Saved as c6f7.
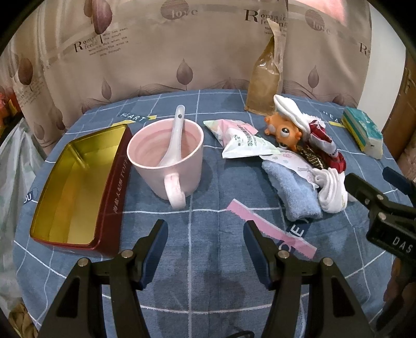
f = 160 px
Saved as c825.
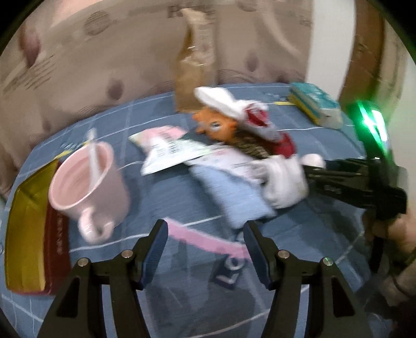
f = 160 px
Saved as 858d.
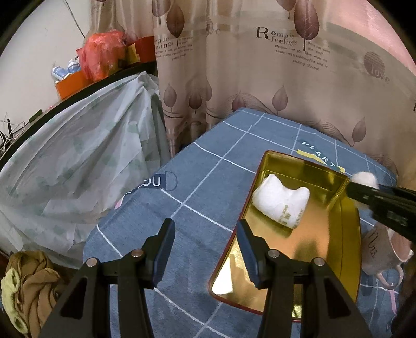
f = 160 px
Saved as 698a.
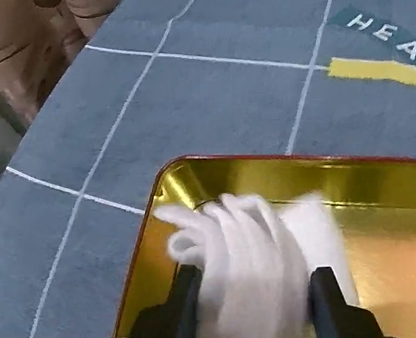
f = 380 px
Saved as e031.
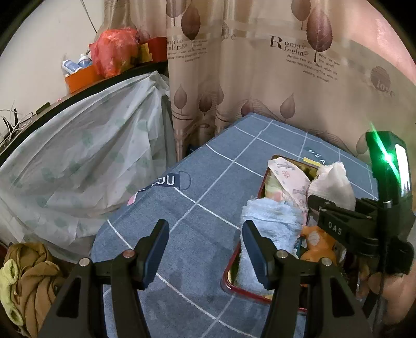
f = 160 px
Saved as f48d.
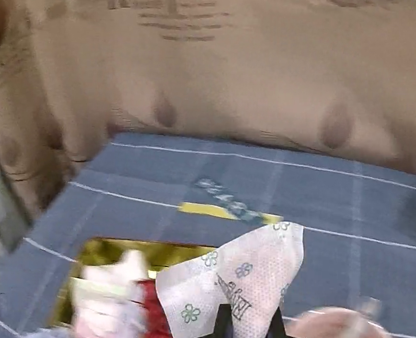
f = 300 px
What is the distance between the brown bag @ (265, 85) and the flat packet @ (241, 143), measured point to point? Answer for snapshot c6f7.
approx 7.2 in
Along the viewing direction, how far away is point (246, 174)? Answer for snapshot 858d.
Depth: 11.3 in.
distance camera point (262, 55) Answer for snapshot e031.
The camera is 14.2 in from point (262, 55).
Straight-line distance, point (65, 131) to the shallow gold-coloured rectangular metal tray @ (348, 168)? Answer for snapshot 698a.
They're about 8.1 in apart.
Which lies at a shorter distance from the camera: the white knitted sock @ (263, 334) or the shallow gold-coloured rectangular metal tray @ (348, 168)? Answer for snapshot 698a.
The white knitted sock is closer to the camera.
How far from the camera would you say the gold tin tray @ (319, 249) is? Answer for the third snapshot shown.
Roughly 6.7 in.
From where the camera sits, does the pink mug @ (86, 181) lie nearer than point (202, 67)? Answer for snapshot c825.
yes
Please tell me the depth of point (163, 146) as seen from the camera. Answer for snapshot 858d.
It's about 29.1 in away.
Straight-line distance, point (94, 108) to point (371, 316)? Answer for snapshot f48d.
I'd say 23.2 in.
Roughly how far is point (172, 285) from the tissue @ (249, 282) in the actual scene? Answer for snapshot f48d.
About 1.4 in.
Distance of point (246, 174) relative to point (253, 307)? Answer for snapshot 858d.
About 8.7 in.
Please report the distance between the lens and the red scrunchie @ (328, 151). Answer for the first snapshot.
It's about 7.2 in away.
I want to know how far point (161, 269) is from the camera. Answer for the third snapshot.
Estimated at 3.0 in.
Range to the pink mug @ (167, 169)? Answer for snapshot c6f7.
6.2 in, roughly.
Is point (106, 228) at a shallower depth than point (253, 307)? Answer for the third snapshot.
no
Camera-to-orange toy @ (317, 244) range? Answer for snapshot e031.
Roughly 5.7 in from the viewpoint.
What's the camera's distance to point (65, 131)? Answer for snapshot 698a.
Looks like 10.5 in.
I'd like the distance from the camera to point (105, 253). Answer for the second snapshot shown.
Approximately 5.9 in.
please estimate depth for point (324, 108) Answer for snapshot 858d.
13.2 in or so.
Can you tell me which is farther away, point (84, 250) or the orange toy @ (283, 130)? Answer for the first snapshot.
The orange toy @ (283, 130).
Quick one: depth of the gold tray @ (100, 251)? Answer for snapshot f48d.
I'd estimate 12.4 in.
